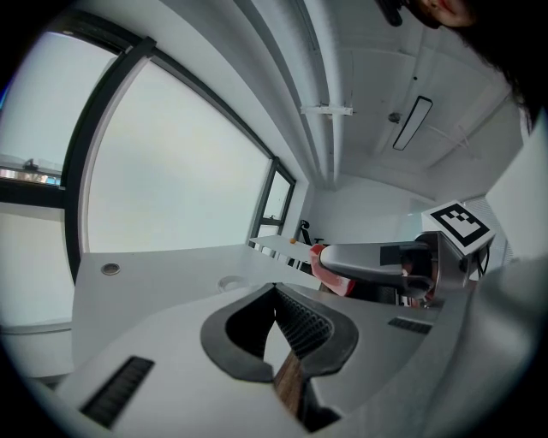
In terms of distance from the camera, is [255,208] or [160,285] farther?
[255,208]

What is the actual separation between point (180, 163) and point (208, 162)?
23.6 cm

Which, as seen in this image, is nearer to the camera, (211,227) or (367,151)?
(211,227)

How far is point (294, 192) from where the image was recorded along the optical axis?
243.2 cm

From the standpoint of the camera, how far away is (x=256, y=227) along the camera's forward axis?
1641mm

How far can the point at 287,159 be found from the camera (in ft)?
5.27

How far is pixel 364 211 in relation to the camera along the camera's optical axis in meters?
2.75

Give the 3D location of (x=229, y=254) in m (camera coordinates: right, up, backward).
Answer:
(-0.243, -0.191, -0.676)

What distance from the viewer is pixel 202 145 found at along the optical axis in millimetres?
813

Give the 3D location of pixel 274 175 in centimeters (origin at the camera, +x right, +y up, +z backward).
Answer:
(1.4, 58.4, -166.3)

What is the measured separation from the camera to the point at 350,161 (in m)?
2.97

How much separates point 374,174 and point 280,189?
2.63 meters

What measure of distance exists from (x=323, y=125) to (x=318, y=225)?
2.46 metres

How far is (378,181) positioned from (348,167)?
859 mm

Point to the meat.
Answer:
[328,275]

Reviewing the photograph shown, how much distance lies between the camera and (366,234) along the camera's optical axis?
269.2 centimetres

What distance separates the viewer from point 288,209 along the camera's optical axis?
246.2 centimetres

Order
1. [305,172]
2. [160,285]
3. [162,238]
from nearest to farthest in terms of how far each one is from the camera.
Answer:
[160,285], [162,238], [305,172]
